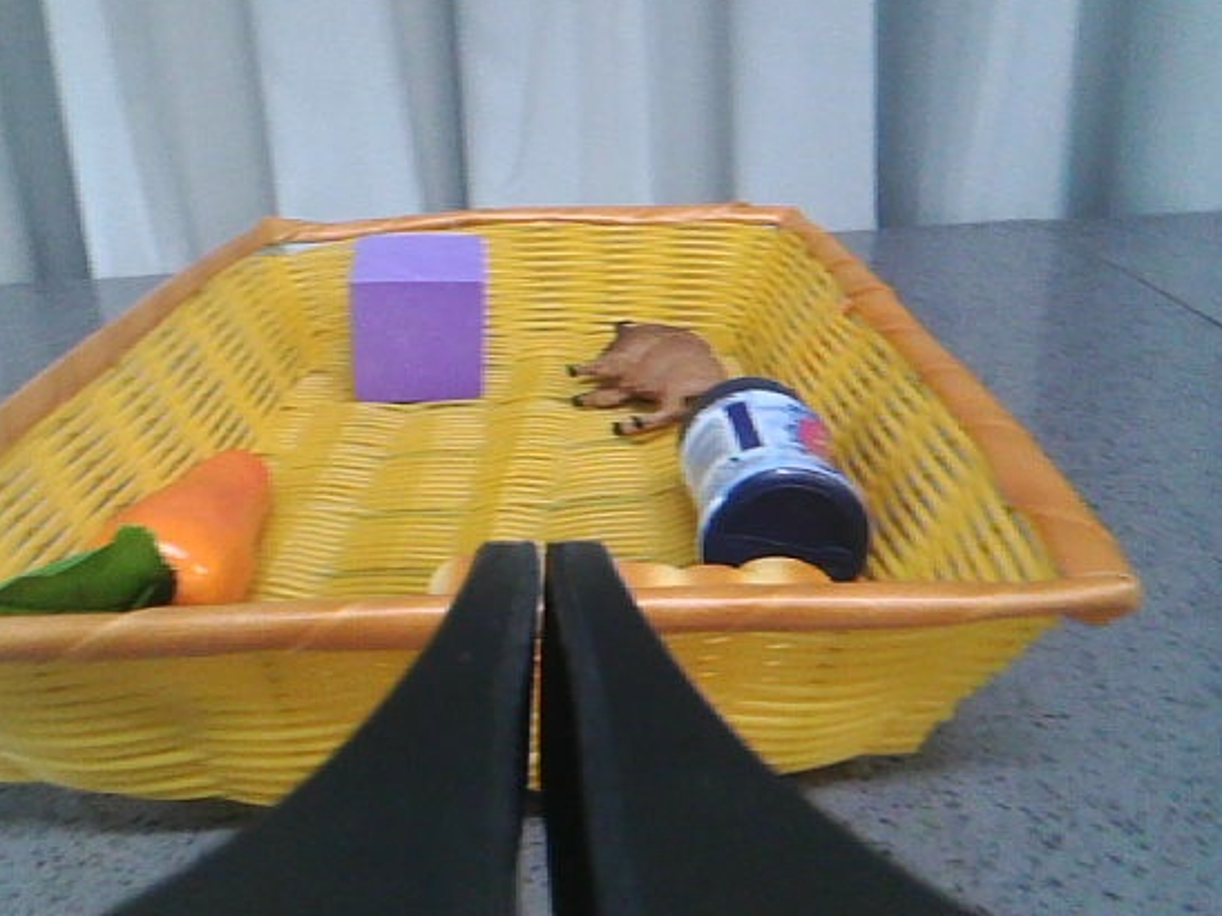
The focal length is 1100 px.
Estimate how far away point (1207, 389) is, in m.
0.480
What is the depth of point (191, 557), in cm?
30.6
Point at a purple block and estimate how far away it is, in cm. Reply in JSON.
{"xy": [416, 284], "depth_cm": 47.5}
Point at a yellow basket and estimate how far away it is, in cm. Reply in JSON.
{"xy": [168, 702], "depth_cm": 23.4}
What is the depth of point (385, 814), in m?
0.065
